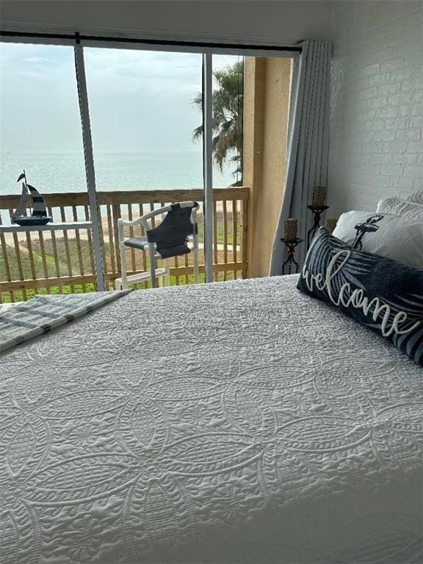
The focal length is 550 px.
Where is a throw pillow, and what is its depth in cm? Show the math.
Pixel: (383, 236)
Edge pixels: (337, 222), (422, 247)
Span in the image = √((422 - 337)² + (247 - 222)²) = 89 px
Real span ≈ 36.6 cm
Depth = focal length × real span / span in the image = 550 × 36.6 / 89 = 226.2 cm
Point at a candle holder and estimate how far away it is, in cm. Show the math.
Pixel: (315, 221)
Edge pixels: (307, 249), (319, 205)
Span in the image = √((319 - 307)² + (249 - 205)²) = 46 px
Real span ≈ 29.6 cm
Depth = focal length × real span / span in the image = 550 × 29.6 / 46 = 353.9 cm
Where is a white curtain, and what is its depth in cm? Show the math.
Pixel: (305, 144)
Edge pixels: (278, 274), (318, 42)
Span in the image = √((318 - 278)² + (274 - 42)²) = 235 px
Real span ≈ 153.6 cm
Depth = focal length × real span / span in the image = 550 × 153.6 / 235 = 359.5 cm
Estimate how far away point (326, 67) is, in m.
3.484
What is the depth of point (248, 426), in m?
1.732
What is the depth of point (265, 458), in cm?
165.3
